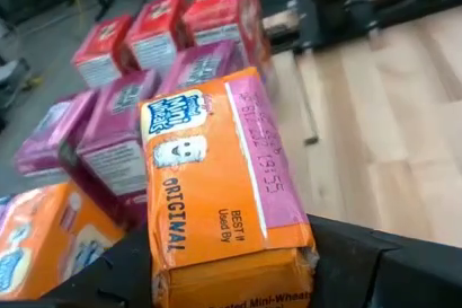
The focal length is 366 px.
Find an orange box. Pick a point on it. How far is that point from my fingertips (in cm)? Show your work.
Where the fingertips would meet: pixel (221, 228), depth ~ 11.0 cm
Orange box: pixel (218, 207), depth ~ 8.1 cm
Forward = object depth - fingertip depth = 8.1 - 11.0 = -2.9 cm
Right of the fingertips ~ -0.3 cm
Down from the fingertips ~ -1.0 cm
Total distance = sqrt(forward**2 + right**2 + down**2) = sqrt((-2.9)**2 + (-0.3)**2 + (-1.0)**2) = 3.1 cm
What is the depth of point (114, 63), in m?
0.322
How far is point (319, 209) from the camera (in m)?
0.439
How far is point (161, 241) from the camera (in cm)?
7.9
